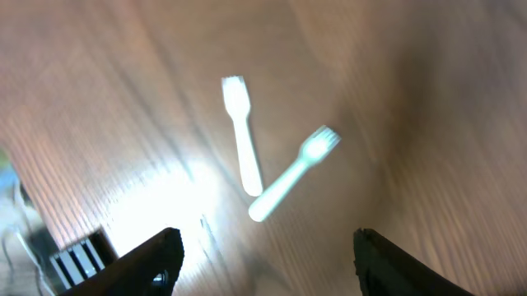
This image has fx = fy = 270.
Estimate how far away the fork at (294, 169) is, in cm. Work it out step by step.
Actual span ≈ 16.3 cm
Endpoints: (250, 215), (332, 130)
Span in pixels = √((332 - 250)² + (215 - 130)²) = 118 px
Depth = focal length × actual span / span in pixels = 270 × 16.3 / 118 = 37.3 cm
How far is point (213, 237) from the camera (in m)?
0.374
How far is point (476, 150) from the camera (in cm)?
37.1
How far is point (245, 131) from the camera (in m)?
0.369
